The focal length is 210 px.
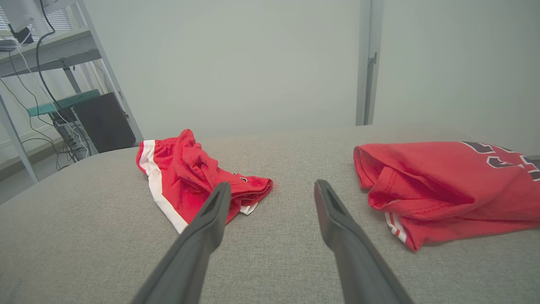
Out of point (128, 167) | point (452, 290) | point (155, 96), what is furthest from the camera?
point (155, 96)

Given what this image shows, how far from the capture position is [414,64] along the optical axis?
2.246 ft

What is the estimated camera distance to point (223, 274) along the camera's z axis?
0.733 ft

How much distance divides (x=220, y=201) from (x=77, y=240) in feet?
1.134

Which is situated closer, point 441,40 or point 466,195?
point 466,195

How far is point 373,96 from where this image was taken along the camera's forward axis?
2.467 feet

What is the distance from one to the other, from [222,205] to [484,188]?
25.3cm

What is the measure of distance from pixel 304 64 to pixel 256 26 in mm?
208

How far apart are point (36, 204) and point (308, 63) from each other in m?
0.839

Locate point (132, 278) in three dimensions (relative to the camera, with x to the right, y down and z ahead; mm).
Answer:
(-160, 128, 238)

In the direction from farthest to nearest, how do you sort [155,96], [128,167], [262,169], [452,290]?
[155,96] > [128,167] > [262,169] > [452,290]

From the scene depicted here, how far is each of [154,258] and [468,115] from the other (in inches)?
41.05

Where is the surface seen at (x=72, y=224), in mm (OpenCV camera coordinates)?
(-322, 92, 330)

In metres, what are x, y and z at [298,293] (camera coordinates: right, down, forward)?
(0.028, 0.121, 0.199)

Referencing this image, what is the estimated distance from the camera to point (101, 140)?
4.345 feet

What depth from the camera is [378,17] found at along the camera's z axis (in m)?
0.641

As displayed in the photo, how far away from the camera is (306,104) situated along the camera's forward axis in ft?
2.620

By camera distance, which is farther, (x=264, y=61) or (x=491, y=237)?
(x=264, y=61)

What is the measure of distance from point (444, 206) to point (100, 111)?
172.3 cm

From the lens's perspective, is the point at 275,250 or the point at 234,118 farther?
the point at 234,118

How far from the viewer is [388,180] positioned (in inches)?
9.50

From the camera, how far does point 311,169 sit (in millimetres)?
343

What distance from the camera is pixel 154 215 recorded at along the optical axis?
12.19 inches
